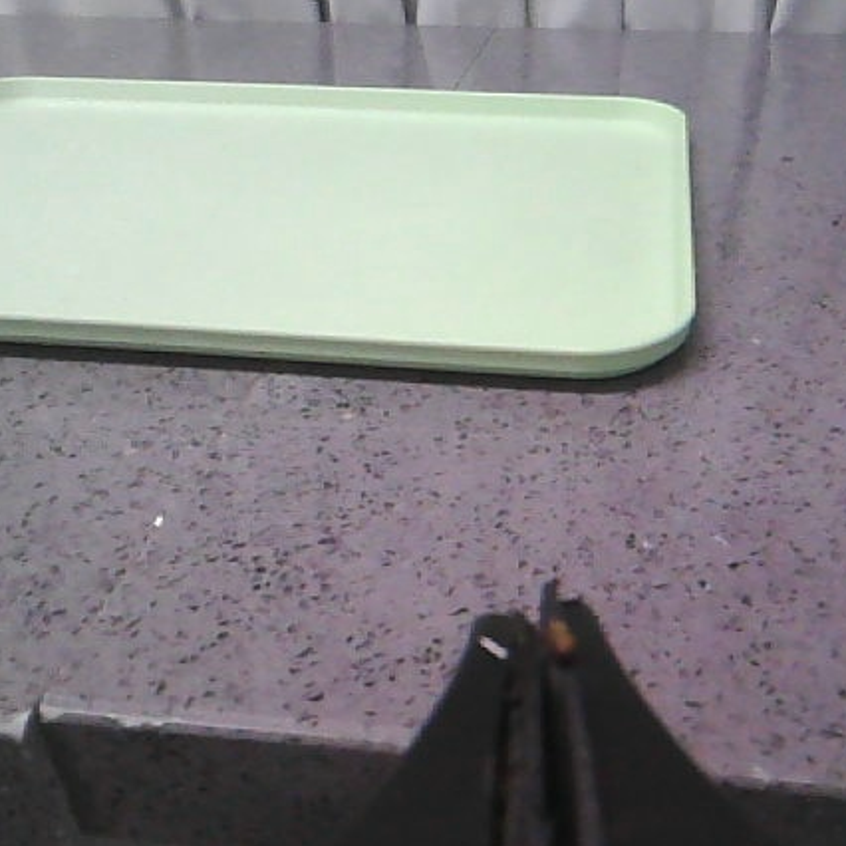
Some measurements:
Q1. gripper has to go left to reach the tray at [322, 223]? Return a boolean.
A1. True

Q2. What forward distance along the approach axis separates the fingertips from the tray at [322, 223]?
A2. 28.8 centimetres along the approach axis.

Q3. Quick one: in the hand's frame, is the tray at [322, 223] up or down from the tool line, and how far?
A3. Move 0.8 centimetres up.

